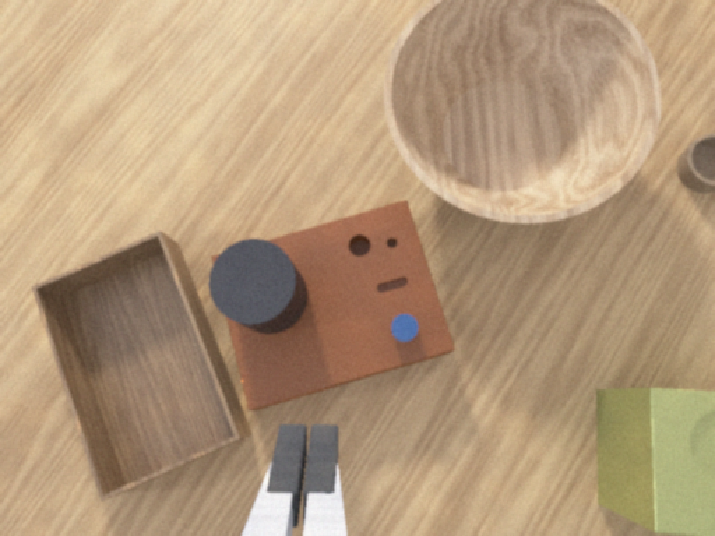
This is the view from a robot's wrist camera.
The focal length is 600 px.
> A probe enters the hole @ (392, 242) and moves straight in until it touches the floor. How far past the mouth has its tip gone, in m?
about 0.01 meters
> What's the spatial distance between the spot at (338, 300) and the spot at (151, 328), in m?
about 0.12 meters
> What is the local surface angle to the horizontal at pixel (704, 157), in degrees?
about 0°
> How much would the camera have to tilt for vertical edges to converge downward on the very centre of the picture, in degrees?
about 12°
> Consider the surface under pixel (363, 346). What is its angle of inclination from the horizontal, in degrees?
about 0°
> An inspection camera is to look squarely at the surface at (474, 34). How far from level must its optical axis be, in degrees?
about 32°
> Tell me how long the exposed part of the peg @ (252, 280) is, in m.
about 0.05 meters
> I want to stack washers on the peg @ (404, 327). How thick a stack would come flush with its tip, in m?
about 0.01 meters
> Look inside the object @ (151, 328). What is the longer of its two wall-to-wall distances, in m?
about 0.12 meters
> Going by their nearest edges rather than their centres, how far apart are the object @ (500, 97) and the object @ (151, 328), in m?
about 0.14 meters
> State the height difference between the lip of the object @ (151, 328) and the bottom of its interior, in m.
about 0.03 meters
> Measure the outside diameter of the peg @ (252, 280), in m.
about 0.04 meters
